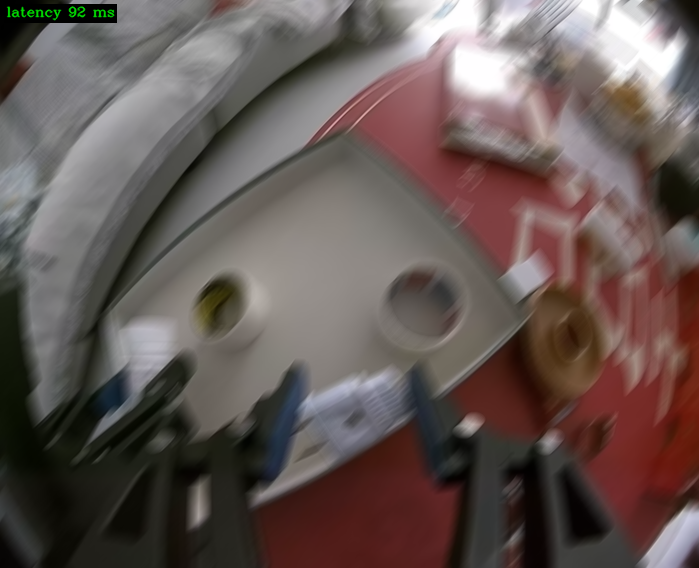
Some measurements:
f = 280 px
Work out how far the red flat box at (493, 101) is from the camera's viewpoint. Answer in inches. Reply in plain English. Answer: The red flat box at (493, 101) has a depth from the camera of 9.3 in.
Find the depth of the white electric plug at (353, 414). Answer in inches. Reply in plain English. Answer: In camera coordinates, the white electric plug at (353, 414) has a depth of 4.1 in.
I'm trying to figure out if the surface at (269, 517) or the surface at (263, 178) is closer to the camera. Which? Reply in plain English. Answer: Between the surface at (263, 178) and the surface at (269, 517), the nearer to the camera turns out to be the surface at (269, 517).
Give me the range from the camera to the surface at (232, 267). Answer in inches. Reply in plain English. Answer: The surface at (232, 267) has a depth from the camera of 8.6 in.
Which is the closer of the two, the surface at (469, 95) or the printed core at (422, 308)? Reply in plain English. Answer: The nearer to the camera, of the surface at (469, 95) and the printed core at (422, 308), is the printed core at (422, 308).
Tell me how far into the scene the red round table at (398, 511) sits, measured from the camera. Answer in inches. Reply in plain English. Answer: The red round table at (398, 511) appears at a camera distance of 5.6 in.
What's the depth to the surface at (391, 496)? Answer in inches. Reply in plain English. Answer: The camera sees the surface at (391, 496) at a depth of 5.8 in.
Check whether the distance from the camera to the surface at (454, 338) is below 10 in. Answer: yes
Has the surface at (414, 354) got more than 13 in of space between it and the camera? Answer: no
